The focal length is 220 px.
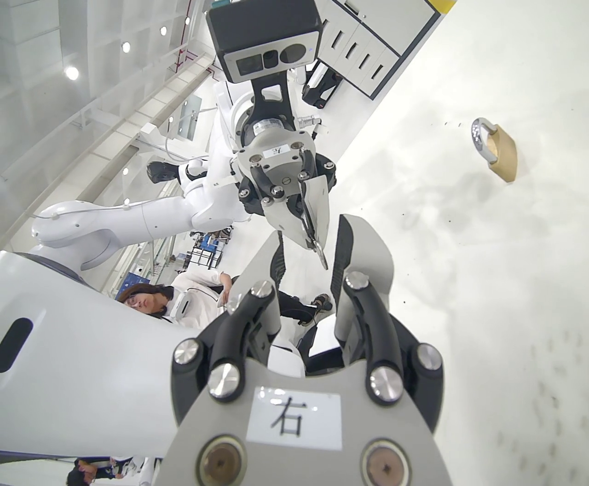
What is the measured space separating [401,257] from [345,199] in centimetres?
20.9

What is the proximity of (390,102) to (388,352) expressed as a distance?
483mm

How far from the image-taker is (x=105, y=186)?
3.902m

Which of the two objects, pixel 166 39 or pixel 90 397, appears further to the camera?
pixel 166 39

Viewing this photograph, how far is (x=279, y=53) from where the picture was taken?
0.140 metres

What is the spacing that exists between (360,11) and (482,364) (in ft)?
7.356

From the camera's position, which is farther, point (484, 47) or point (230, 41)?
point (484, 47)

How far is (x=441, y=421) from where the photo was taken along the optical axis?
0.181 m

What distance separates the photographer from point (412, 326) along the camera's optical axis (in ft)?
0.792

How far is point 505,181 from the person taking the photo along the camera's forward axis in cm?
20.1

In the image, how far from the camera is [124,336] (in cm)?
33.7

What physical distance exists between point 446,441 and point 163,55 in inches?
283.61

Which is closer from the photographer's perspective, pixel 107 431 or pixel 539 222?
pixel 539 222

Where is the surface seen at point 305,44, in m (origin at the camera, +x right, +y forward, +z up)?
(0.001, 0.139, 0.120)

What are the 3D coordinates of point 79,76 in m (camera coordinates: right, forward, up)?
(-3.615, 3.050, 2.447)

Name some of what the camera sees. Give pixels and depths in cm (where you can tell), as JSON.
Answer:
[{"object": "brass padlock", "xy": [497, 149], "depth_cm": 18.8}, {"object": "key", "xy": [322, 258]}]

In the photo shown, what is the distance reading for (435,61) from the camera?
339 mm

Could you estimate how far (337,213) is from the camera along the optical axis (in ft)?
1.560
